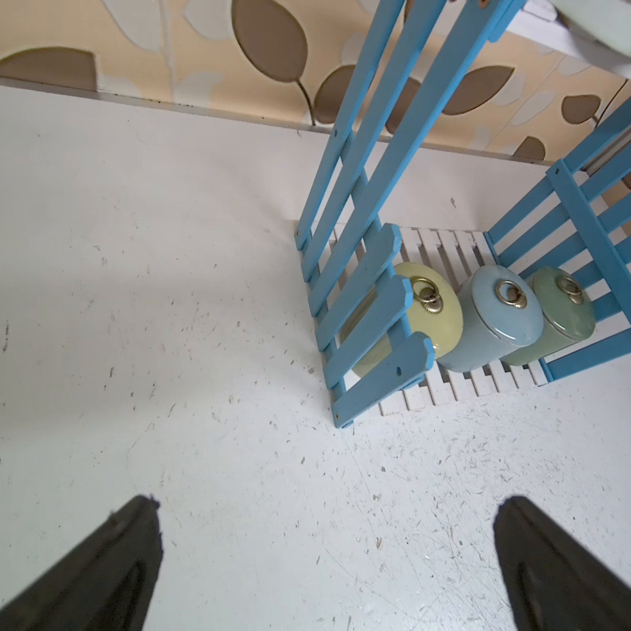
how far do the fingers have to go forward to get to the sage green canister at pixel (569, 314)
That'd be 24.7 cm.
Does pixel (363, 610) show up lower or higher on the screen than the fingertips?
In the 2D image, pixel (363, 610) appears lower than the fingertips.
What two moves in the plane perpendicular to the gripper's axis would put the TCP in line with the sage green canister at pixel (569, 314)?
It's 23.4 cm to the right and 6.9 cm down.
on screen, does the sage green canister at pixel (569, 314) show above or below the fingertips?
The sage green canister at pixel (569, 314) appears above the fingertips in the image.
